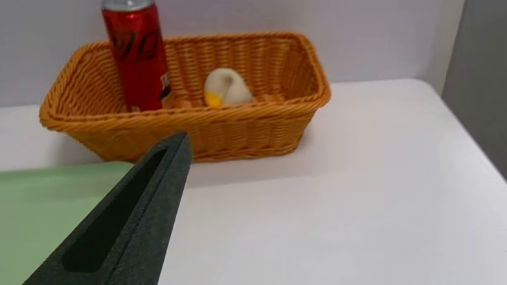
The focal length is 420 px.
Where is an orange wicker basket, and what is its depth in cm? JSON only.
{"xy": [255, 129], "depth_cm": 44.3}
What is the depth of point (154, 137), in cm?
43.1
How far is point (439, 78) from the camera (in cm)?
66.0
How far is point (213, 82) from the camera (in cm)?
51.3
